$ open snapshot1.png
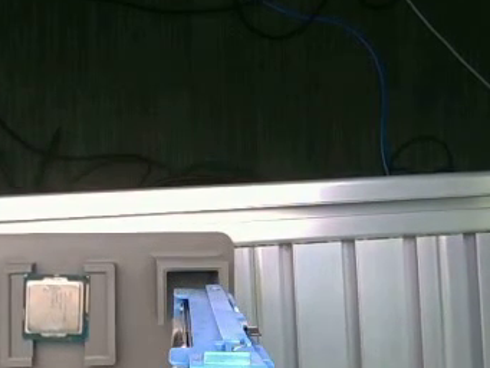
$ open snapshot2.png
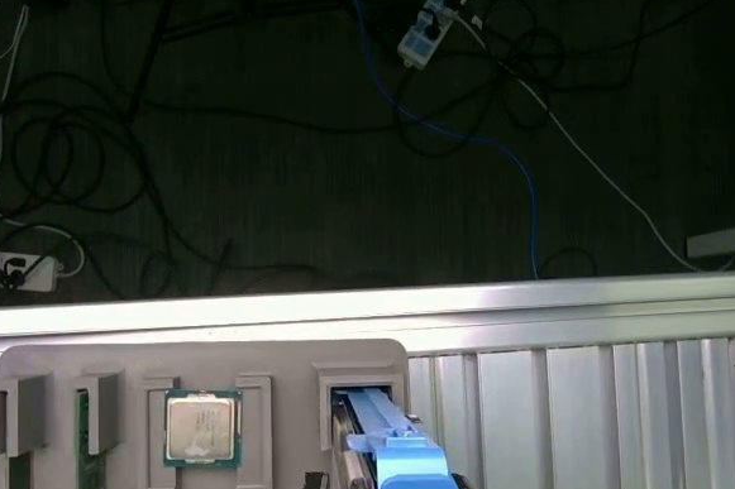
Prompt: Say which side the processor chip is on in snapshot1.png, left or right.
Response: Left.

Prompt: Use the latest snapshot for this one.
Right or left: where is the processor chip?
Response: Left.

